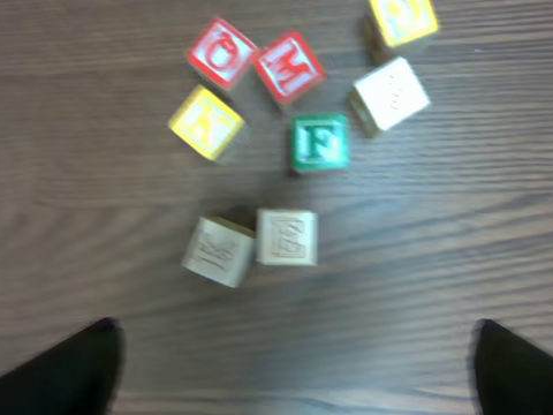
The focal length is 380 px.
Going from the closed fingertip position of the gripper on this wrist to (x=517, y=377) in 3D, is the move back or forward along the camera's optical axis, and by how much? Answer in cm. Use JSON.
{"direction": "back", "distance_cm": 2.1}

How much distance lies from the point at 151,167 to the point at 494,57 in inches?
8.83

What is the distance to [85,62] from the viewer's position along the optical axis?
0.244 metres

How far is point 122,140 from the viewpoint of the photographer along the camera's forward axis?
243 mm

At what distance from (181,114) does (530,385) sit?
191 mm

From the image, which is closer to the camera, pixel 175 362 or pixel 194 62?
pixel 194 62

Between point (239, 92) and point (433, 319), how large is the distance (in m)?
0.183

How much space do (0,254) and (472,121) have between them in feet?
1.034

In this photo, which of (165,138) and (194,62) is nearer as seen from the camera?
(194,62)

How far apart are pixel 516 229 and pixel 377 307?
0.098 metres

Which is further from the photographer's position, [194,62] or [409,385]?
[409,385]

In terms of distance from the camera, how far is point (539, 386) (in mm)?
68

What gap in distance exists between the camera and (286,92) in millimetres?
203

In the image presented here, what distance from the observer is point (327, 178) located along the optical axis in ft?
0.763

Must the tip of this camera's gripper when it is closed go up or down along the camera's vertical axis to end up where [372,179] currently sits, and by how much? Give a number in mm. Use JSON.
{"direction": "up", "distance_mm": 51}

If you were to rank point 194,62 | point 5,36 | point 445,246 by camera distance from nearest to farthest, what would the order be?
point 194,62
point 445,246
point 5,36

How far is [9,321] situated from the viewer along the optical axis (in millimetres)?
252

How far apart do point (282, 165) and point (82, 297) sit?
0.157 meters

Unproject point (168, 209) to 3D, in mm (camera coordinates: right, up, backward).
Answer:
(-68, -1, -242)

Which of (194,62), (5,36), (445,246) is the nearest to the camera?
(194,62)

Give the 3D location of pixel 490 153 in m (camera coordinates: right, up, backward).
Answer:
(0.131, 0.033, -0.224)

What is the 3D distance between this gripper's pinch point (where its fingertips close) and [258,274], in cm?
14.4

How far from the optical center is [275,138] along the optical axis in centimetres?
23.4

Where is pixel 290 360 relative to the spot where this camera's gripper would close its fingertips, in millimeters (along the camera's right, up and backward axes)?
(6, -63, -142)

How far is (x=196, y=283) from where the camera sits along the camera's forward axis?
0.241 metres

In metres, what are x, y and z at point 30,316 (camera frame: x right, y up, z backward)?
(-0.162, -0.072, -0.251)

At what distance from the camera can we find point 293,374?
9.34 inches
